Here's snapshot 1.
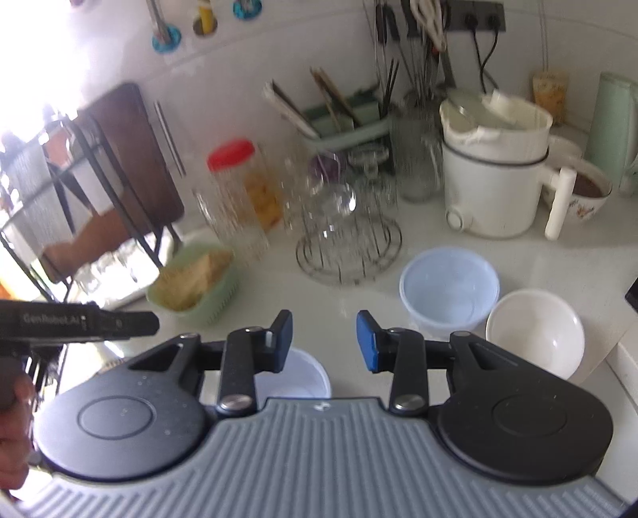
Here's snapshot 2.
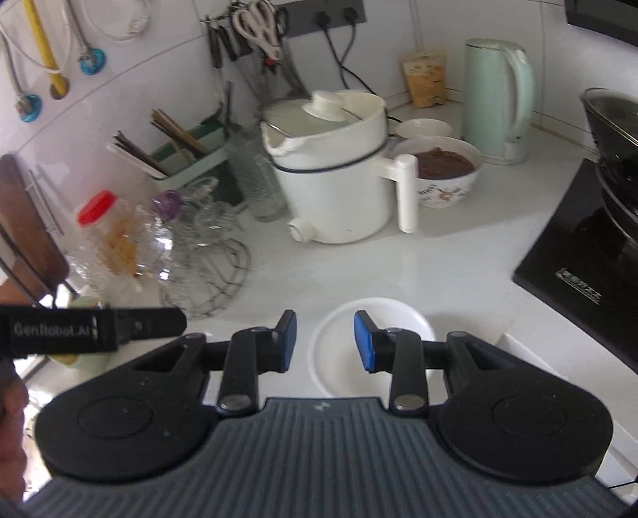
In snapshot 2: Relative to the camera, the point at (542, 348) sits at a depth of 24.7 centimeters.
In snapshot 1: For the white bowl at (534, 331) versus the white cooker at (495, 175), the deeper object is the white cooker.
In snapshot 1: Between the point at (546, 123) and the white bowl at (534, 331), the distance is 29.0 centimeters.
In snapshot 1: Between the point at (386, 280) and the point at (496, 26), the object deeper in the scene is the point at (496, 26).
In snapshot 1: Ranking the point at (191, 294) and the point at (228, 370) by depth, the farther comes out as the point at (191, 294).
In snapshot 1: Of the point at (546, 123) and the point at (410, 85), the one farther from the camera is the point at (410, 85).
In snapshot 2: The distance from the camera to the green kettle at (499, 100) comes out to 42.9 centimeters.
